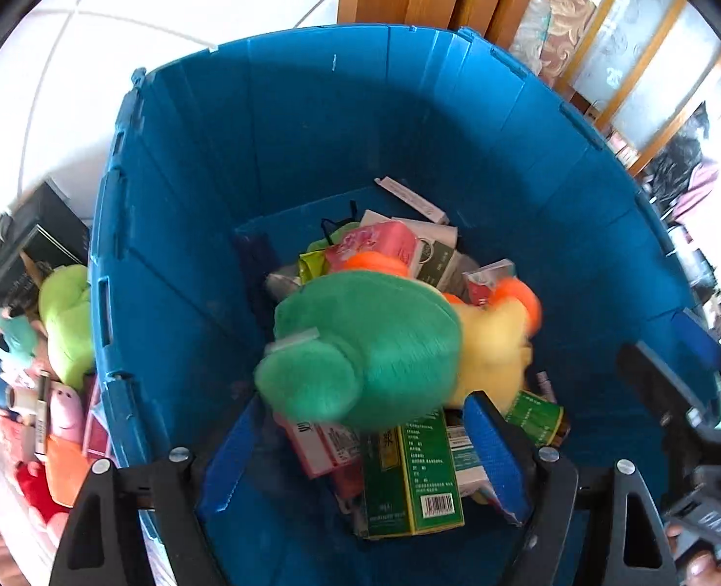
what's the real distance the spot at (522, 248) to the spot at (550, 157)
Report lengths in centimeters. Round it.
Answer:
13 centimeters
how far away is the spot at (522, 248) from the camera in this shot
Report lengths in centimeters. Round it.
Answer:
35 centimeters
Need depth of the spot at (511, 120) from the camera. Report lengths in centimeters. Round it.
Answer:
30 centimeters
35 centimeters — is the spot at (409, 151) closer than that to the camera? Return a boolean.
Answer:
false
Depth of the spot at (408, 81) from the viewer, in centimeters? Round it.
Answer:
34 centimeters
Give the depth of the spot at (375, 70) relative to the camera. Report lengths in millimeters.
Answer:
310 millimeters
